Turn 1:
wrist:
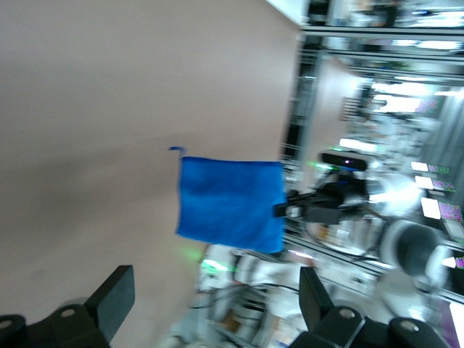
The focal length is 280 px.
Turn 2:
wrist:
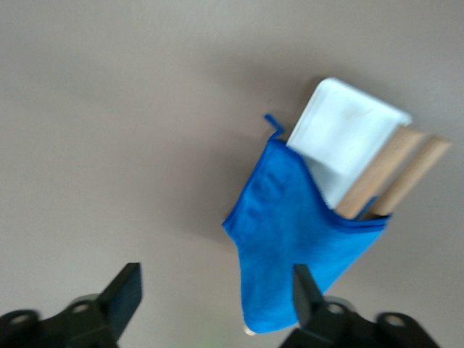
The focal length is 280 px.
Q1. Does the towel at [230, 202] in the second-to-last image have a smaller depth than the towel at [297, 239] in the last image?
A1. no

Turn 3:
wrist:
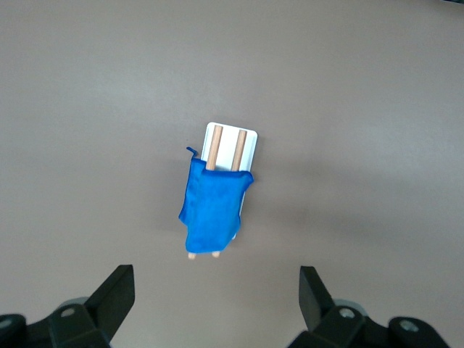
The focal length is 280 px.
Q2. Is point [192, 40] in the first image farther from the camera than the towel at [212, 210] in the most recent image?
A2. yes

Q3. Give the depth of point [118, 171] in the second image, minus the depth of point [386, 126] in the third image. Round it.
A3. -22 centimeters

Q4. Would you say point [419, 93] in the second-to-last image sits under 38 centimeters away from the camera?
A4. yes

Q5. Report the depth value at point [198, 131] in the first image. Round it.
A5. ~88 centimeters

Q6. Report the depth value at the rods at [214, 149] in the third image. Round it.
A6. ~47 centimeters

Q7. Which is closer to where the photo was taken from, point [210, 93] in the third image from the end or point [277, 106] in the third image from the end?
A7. point [210, 93] in the third image from the end

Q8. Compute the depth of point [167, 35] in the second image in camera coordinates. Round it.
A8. ~29 centimeters

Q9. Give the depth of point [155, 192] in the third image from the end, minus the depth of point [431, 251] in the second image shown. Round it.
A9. 39 centimeters

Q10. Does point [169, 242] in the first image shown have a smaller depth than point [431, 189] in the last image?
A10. no

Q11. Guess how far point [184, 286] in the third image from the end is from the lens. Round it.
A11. ~103 centimeters

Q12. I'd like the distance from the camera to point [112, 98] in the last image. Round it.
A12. ~60 centimeters

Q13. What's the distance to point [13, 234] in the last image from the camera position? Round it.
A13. ~65 centimeters

